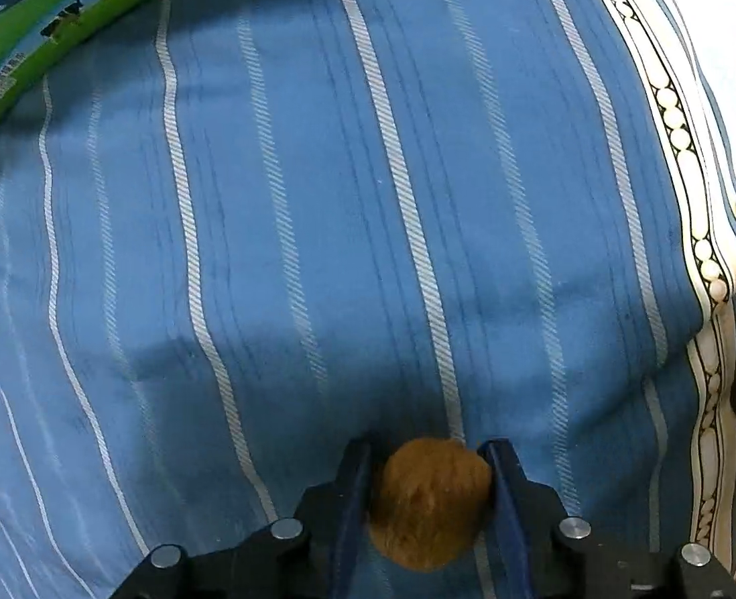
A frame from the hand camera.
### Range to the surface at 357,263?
125 millimetres

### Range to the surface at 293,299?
126 millimetres

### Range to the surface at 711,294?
117 millimetres

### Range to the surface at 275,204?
126 millimetres

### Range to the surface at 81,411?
140 millimetres

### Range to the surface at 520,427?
126 millimetres

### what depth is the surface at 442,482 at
95 millimetres

